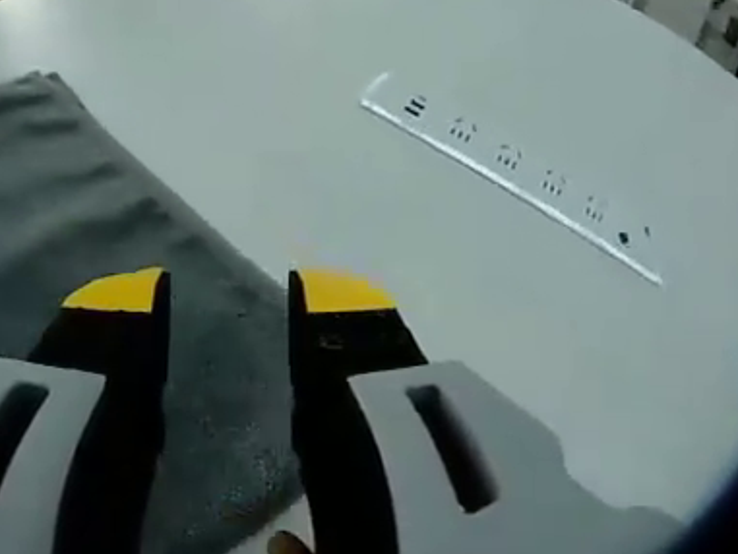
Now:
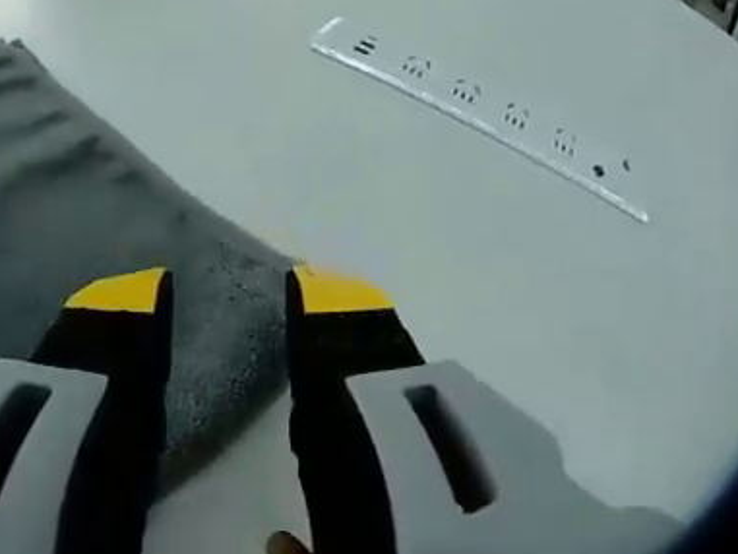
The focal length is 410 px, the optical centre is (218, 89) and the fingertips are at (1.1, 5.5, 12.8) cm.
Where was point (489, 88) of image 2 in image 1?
[528, 153]
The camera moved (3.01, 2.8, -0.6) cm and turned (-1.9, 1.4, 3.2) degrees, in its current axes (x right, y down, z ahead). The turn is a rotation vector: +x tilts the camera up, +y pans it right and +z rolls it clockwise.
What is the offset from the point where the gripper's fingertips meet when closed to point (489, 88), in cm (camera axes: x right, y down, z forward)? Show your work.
Match in image 1: (528, 153)
Lens distortion: too large to triangulate
Estimated depth: about 25.0 cm
Right of the camera: about 19.6 cm
Down from the camera: about -0.1 cm
From the fingertips = (right, down, depth) - fingertips = (19.6, -0.1, 25.0) - (1.1, 5.5, 12.8) = (18.5, -5.6, 12.2) cm
Would the fingertips close on that exact spot? no
